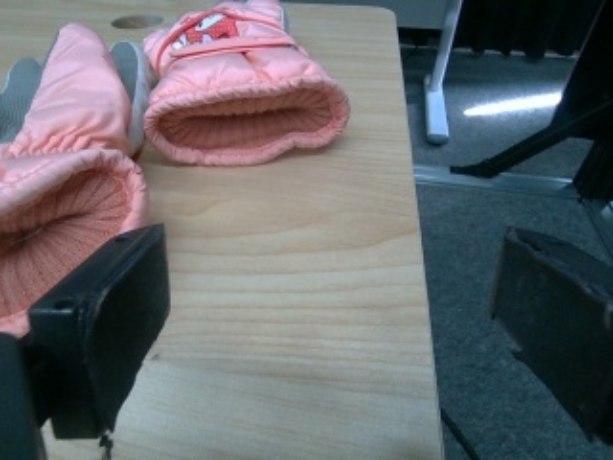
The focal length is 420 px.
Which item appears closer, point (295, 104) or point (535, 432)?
point (295, 104)

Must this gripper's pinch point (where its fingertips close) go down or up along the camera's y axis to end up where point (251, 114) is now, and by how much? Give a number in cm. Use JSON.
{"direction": "up", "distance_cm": 6.6}

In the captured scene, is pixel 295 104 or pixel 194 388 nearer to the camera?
pixel 194 388

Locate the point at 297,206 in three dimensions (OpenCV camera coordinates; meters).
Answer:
(-0.004, -0.011, 0.197)

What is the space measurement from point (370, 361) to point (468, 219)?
105.8 cm

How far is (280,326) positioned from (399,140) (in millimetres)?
141

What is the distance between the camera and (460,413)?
0.74 metres

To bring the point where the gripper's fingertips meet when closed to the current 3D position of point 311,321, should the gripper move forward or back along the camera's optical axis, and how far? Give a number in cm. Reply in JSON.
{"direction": "forward", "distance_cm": 3.7}

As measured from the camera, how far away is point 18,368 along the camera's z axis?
0.174 feet

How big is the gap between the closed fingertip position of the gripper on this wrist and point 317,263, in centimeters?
5.8

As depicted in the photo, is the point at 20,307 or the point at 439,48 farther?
the point at 439,48

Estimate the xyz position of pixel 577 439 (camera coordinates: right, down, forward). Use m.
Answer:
(0.456, 0.354, 0.717)

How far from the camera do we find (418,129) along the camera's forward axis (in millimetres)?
1431

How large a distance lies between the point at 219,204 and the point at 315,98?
7.1 cm

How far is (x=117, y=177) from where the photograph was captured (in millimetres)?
145

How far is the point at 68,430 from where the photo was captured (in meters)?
0.06

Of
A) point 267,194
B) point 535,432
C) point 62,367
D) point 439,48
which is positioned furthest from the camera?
point 439,48

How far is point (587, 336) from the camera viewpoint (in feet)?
0.23

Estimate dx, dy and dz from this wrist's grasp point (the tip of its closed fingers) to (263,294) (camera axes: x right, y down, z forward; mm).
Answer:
(-20, 18, 45)

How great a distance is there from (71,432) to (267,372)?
76 mm

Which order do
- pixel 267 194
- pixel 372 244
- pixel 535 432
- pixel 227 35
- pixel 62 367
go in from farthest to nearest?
pixel 535 432 → pixel 227 35 → pixel 267 194 → pixel 372 244 → pixel 62 367

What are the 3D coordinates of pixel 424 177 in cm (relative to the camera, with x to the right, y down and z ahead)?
(34.6, -15.5, 124.3)

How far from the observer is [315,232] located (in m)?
0.18

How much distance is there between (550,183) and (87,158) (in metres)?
1.33

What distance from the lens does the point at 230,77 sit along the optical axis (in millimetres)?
193

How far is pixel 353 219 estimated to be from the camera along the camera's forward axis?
190mm

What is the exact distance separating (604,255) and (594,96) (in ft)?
1.29
